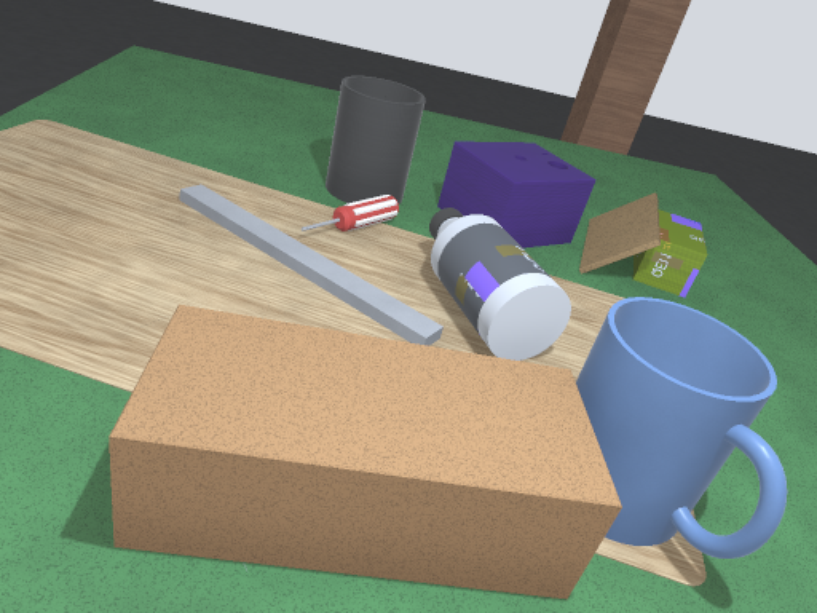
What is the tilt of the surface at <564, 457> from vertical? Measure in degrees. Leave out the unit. 90
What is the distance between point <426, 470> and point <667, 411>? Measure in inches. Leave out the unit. 4.4
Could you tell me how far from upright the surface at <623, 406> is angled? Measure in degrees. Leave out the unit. 0
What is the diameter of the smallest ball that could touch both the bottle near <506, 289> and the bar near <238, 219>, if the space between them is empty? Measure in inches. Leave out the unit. 0.8
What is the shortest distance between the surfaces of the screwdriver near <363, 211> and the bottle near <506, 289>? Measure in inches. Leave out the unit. 2.2
